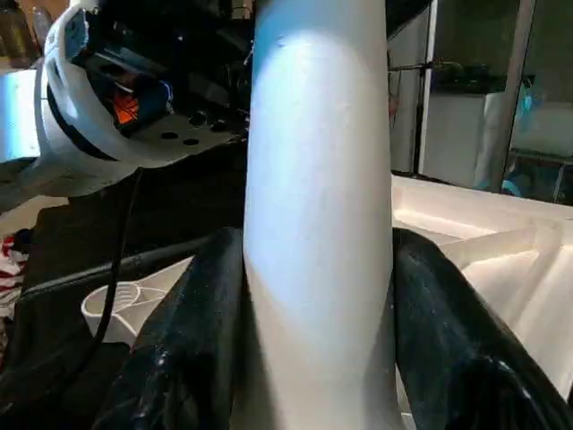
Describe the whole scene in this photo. Two black gripper fingers are on either side of a tall, smooth white cylinder that fills the middle of the view. Behind it are white molded plastic pieces on a dark surface, and part of a white and black machine is at the upper left. Glass panels can be seen in the background on the right.
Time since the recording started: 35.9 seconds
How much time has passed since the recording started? 35.9 seconds have passed since the recording started.
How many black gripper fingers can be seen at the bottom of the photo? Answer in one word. Two
need distance the point at 354,224 to the point at 368,209
Give it in cm. roughly 0.6 cm
How far apart are the point at 329,130 and the point @ 318,224 in real space, point to point? Give it in cm. roughly 2.4 cm
I'd like the distance from the camera to the point @ 318,224. Give it in cm. roughly 8.5 cm
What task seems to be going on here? Gripping a white cylinder
